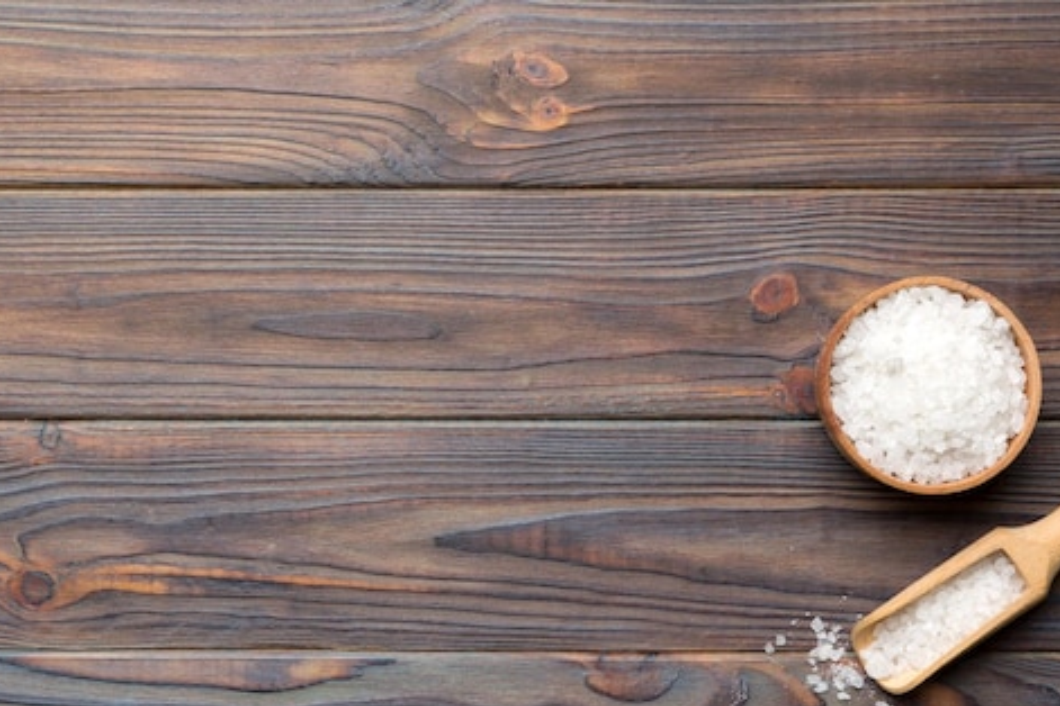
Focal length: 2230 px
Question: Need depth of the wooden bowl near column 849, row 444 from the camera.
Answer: 88.0 cm

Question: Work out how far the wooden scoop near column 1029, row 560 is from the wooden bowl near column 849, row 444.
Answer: 8.6 cm

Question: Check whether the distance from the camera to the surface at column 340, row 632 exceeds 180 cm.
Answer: No

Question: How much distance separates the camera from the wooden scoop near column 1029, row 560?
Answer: 88.5 cm

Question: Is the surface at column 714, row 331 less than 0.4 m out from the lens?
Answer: No

